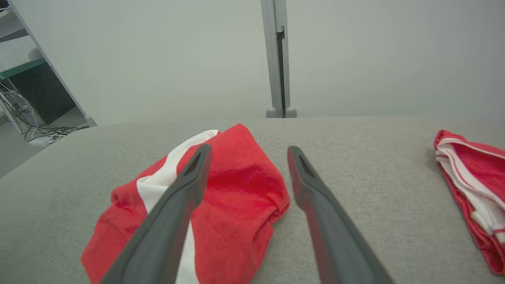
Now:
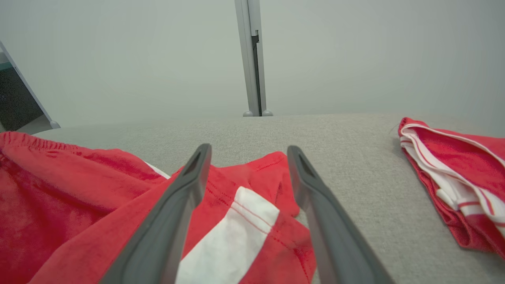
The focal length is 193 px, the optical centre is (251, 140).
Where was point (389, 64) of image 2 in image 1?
[425, 59]
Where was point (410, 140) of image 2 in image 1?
[446, 156]
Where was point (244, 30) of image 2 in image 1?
[269, 26]
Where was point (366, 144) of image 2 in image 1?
[399, 155]
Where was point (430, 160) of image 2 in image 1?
[466, 179]
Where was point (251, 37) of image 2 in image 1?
[277, 33]
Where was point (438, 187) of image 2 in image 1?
[474, 209]
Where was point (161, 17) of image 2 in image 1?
[186, 16]
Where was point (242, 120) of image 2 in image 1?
[268, 122]
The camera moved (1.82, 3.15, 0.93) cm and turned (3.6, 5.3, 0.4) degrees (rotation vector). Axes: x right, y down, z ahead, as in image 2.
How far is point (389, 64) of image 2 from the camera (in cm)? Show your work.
In image 1: (425, 59)
Lens distortion: too large to triangulate
Estimated depth ≈ 53.4 cm
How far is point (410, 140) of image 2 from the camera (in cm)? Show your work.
In image 1: (446, 156)
Lens distortion: too large to triangulate
Estimated depth ≈ 23.4 cm
